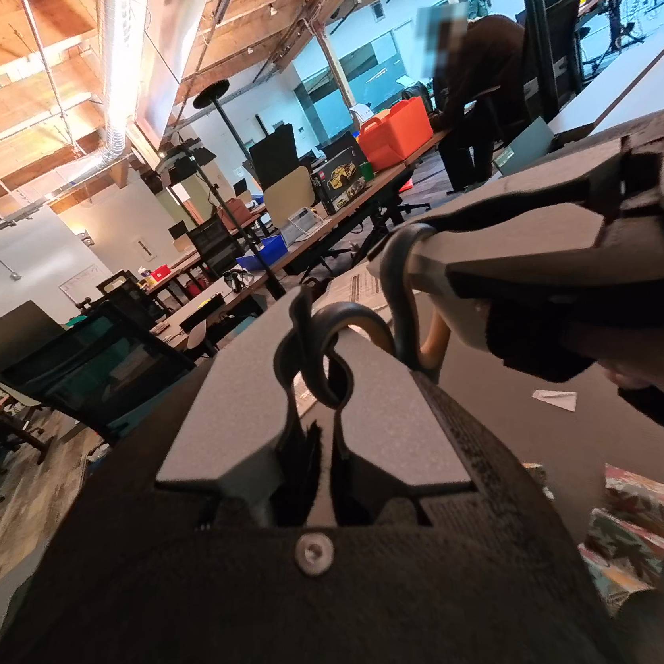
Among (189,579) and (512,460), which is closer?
(189,579)

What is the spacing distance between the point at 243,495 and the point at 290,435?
1.6cm

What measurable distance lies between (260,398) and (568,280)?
0.277 ft

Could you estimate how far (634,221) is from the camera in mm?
84

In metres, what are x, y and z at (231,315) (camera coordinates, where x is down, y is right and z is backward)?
(-0.089, -0.549, -1.707)

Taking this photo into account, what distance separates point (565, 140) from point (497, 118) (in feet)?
5.112

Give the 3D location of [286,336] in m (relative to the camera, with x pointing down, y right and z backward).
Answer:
(0.002, -0.015, -0.105)

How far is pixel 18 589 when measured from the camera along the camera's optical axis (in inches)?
15.86

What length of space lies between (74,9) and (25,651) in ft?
17.125

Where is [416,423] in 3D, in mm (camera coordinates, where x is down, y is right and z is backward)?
(22, 20, -78)

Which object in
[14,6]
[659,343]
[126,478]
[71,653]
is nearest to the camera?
[71,653]

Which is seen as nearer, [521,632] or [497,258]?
[521,632]

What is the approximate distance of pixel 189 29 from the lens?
10.633 ft

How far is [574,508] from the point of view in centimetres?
20.2

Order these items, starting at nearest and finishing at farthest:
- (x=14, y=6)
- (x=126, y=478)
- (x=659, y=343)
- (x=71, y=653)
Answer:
(x=71, y=653) < (x=126, y=478) < (x=659, y=343) < (x=14, y=6)

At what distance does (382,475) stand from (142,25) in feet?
15.211

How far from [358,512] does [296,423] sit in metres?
0.226

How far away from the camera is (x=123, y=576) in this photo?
0.154 ft

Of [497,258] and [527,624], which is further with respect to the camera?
[497,258]

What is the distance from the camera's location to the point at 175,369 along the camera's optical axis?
3.864ft

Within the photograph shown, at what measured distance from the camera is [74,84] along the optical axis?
13.498 ft

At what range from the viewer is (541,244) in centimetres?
9.5

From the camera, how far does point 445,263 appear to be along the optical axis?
116 millimetres
